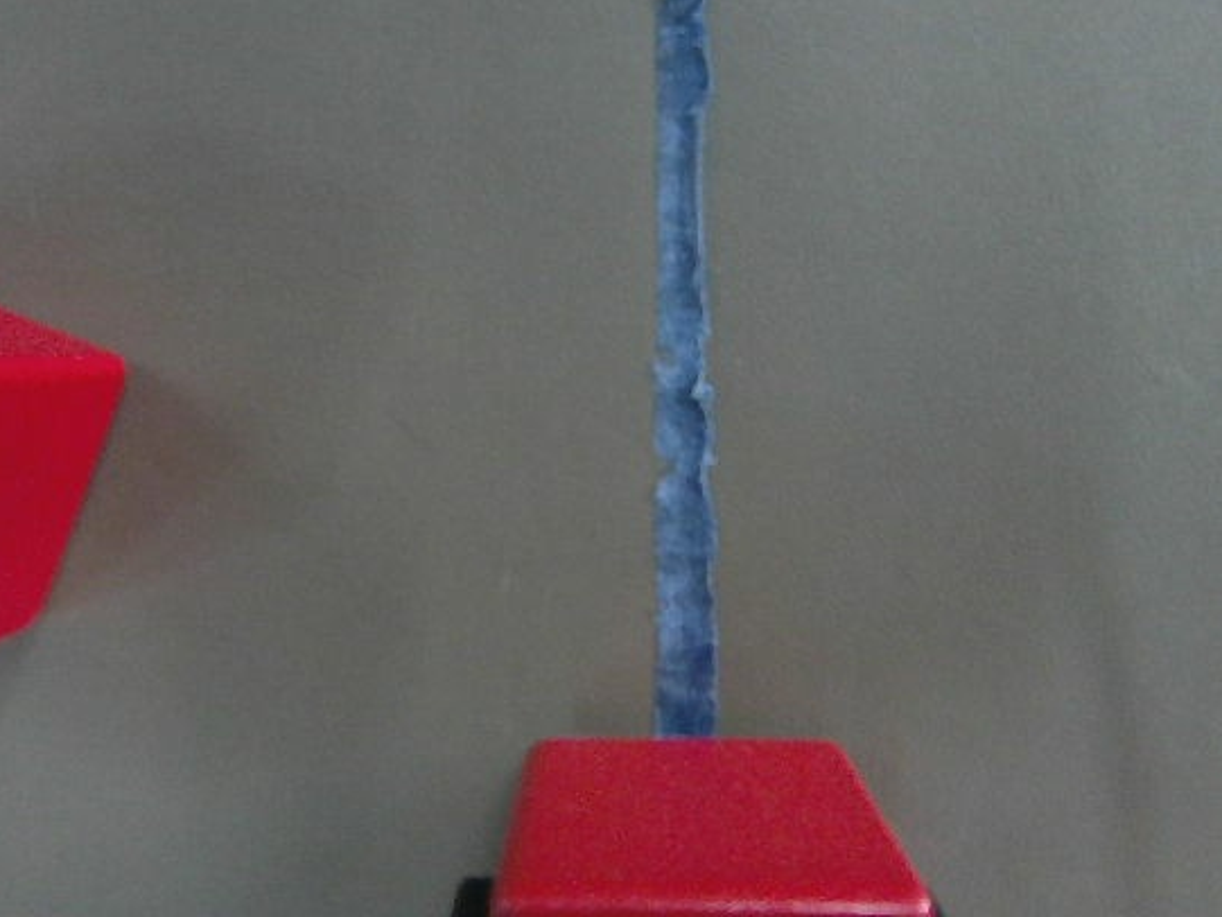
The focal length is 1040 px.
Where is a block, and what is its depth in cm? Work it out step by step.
Position in the image: (631, 827)
Opposite edges: (511, 827), (888, 827)
Apparent span = 888 − 511 = 377 px
Actual span ≈ 4.8 cm
Distance from the camera = focal length × actual span / apparent span = 1040 × 4.8 / 377 = 13.2 cm
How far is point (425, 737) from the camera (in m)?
0.17
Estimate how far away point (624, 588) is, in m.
0.17
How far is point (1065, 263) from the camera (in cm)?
16.8
